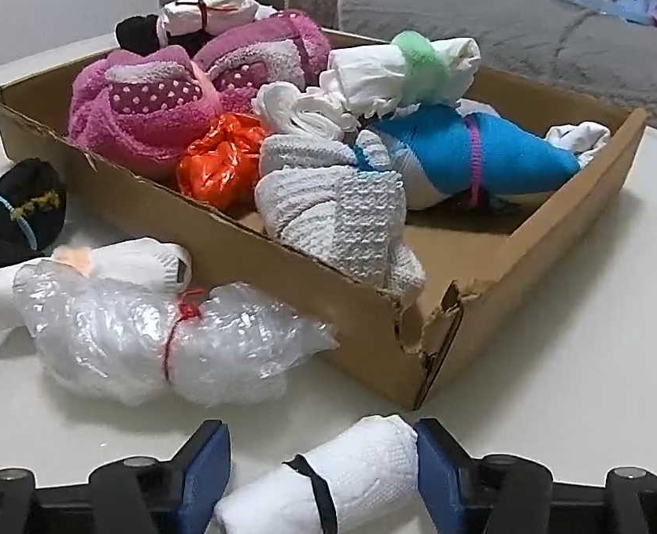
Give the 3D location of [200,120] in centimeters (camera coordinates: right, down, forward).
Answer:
(-6.2, -7.2, 27.7)

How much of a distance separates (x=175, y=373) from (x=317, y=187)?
0.086 metres

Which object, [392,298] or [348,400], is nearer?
[392,298]

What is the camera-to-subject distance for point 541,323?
21.8 cm

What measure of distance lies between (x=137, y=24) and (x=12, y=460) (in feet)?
0.892

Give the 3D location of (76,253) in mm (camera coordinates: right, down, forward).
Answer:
(-94, -6, 206)

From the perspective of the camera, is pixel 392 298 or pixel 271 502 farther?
pixel 392 298

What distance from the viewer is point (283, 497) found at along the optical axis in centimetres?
11.6

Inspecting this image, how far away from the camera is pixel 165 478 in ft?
0.327

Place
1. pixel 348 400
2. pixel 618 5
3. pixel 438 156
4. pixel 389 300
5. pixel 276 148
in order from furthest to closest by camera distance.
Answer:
pixel 618 5 > pixel 438 156 > pixel 276 148 > pixel 348 400 > pixel 389 300

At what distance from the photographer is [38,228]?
238 millimetres

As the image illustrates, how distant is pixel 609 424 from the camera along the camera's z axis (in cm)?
17.4

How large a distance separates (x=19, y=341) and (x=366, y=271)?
0.139 metres

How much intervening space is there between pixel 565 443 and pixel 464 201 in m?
0.124

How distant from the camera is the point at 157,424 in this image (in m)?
0.177

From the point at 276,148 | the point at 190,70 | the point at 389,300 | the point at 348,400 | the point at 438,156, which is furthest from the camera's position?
the point at 190,70

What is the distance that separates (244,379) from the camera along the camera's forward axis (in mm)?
157

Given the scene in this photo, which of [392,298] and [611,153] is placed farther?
[611,153]

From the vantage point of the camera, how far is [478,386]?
0.191m

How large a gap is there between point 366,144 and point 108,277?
0.345 feet

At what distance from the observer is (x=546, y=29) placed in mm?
1099

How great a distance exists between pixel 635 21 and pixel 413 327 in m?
1.382

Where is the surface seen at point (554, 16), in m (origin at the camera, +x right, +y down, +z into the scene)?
(0.502, -0.562, 1.156)
